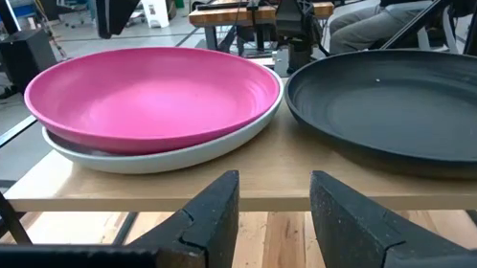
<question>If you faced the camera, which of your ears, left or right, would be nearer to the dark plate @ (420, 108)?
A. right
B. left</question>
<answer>B</answer>
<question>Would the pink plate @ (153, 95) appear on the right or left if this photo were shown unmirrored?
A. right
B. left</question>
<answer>B</answer>
